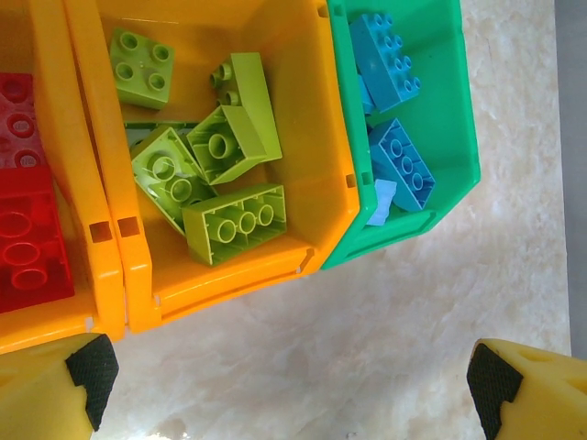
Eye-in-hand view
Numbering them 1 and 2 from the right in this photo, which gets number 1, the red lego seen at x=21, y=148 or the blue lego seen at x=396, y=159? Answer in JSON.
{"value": "the blue lego"}

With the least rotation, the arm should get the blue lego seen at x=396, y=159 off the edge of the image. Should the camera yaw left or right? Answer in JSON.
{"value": "left"}

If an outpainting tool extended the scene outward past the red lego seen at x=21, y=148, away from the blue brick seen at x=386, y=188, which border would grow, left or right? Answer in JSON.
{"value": "left"}

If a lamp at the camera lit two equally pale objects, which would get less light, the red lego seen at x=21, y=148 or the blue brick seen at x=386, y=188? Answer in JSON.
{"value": "the blue brick"}

